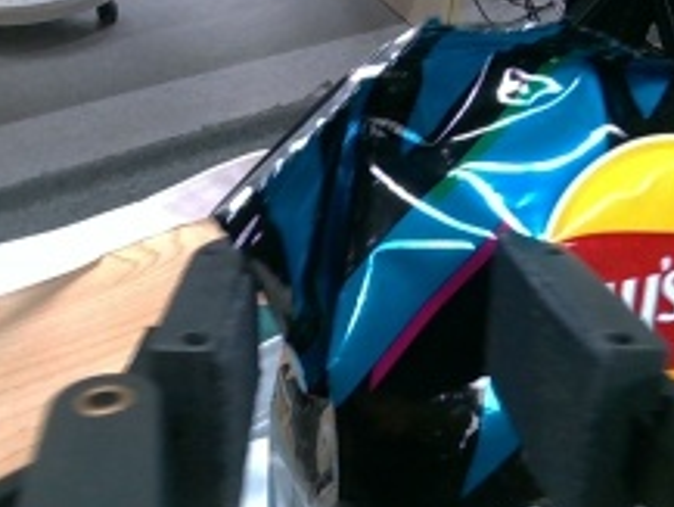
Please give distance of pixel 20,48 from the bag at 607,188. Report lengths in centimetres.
182.8 cm.
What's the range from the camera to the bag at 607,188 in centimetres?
10.2 cm.
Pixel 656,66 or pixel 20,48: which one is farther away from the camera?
Pixel 20,48.
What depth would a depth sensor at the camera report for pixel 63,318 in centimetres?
32.2 cm.
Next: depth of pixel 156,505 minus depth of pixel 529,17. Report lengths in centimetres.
-172.6 cm.
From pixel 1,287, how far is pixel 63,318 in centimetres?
3.3 cm.
